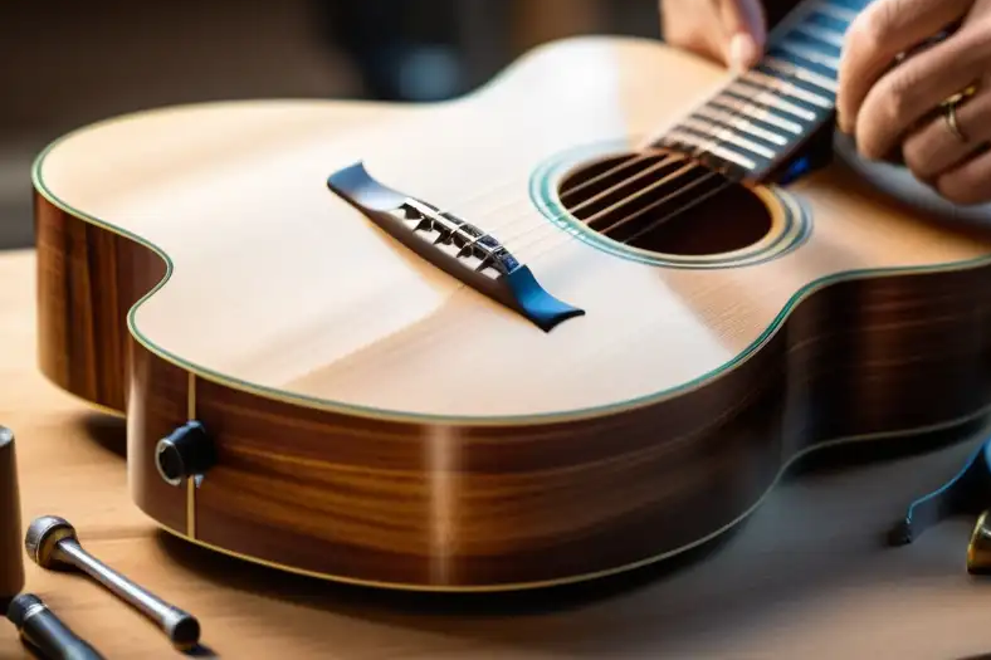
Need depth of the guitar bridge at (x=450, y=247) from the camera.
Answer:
131.3cm
